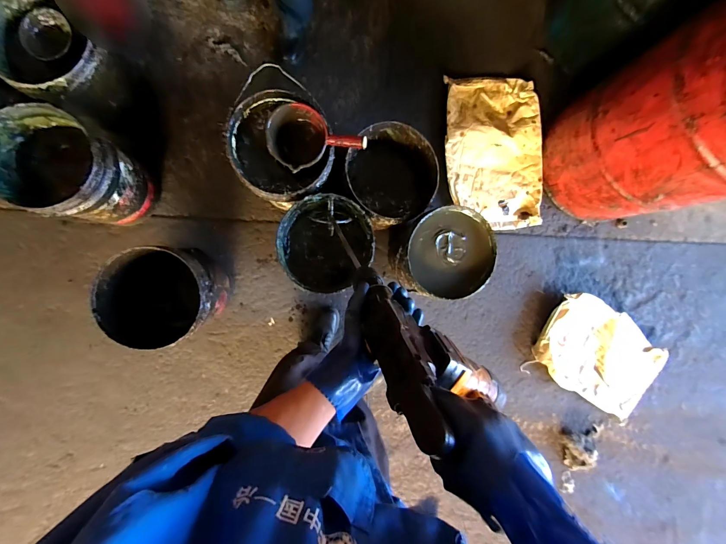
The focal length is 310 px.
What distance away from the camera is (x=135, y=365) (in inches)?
51.21

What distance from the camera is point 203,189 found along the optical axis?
1315mm

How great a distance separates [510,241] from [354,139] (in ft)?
3.205

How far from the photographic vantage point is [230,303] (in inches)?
51.67

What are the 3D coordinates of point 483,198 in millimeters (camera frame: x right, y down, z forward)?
(563, -345, 1455)

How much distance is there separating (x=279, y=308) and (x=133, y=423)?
76.7 cm

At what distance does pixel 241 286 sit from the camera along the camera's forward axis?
1329 mm

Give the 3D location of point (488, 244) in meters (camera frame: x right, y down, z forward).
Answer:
(0.420, -0.093, 1.037)

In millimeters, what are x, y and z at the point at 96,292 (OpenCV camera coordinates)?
(-788, 62, 919)

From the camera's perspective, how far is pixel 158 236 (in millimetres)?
1286

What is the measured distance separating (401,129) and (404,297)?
74.3 centimetres

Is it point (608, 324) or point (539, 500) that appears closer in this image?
point (539, 500)

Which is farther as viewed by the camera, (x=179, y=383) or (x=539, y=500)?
(x=179, y=383)

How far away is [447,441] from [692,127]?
3.832 feet

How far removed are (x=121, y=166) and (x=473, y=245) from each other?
1201 mm

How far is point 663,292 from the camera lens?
1669mm

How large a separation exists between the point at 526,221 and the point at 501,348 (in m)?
0.615

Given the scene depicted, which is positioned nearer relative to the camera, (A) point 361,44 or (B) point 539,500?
(B) point 539,500

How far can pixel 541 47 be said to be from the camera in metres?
1.509

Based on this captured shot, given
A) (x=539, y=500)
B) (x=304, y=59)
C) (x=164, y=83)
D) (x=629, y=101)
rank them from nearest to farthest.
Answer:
(x=539, y=500), (x=629, y=101), (x=164, y=83), (x=304, y=59)

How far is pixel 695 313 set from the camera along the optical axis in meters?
1.710

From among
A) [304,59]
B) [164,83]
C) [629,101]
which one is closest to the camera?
[629,101]

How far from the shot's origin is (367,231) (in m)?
0.993
